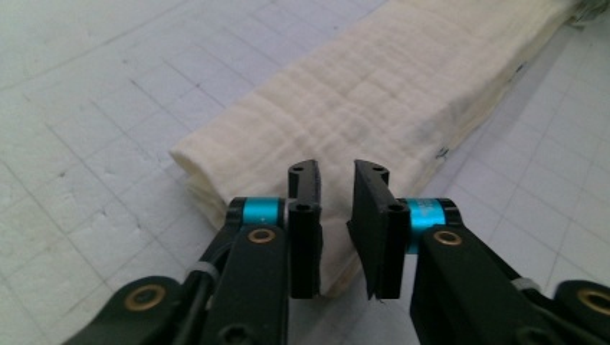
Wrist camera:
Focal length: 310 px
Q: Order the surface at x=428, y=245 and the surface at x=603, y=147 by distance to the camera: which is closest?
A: surface at x=428, y=245
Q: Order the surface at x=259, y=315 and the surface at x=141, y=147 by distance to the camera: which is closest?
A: surface at x=259, y=315
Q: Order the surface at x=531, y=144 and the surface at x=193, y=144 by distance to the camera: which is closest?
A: surface at x=193, y=144
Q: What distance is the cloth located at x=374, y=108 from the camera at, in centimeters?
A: 13
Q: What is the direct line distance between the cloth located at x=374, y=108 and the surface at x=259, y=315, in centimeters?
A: 10
